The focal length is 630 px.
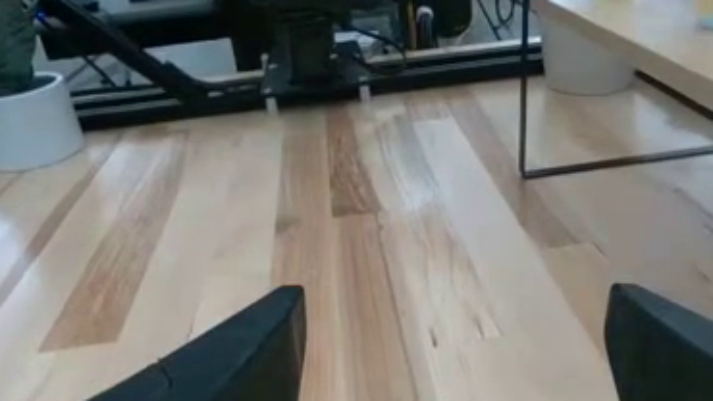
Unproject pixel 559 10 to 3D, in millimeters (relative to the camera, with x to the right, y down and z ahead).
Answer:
(125, -117, 376)

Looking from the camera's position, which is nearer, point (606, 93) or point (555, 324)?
point (555, 324)

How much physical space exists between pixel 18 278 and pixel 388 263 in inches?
10.00

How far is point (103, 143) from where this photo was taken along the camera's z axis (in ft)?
2.229

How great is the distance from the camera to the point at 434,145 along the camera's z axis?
0.574 meters

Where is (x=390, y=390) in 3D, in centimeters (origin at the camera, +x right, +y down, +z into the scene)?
(1.7, 9.2, 30.2)

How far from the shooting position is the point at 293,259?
42.1 centimetres

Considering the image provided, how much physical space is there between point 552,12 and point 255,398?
0.367m

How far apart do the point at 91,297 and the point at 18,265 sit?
3.41 inches

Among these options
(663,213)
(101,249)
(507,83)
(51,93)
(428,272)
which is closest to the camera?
(428,272)

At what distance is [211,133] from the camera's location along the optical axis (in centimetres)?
67.4

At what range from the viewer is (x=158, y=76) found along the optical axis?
750 mm

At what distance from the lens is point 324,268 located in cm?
40.7

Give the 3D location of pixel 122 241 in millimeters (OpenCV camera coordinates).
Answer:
(-172, 31, 471)

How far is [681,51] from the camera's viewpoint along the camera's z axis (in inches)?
10.20

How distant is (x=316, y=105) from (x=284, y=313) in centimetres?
64.5

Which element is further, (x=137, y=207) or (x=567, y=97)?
(x=567, y=97)

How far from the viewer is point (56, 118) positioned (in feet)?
2.136

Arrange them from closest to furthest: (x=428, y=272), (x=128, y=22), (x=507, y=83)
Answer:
1. (x=428, y=272)
2. (x=507, y=83)
3. (x=128, y=22)

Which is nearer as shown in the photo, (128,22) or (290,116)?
(290,116)

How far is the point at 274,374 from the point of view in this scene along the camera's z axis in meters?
0.088

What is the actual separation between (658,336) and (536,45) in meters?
0.751

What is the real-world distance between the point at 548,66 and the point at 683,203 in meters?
0.296
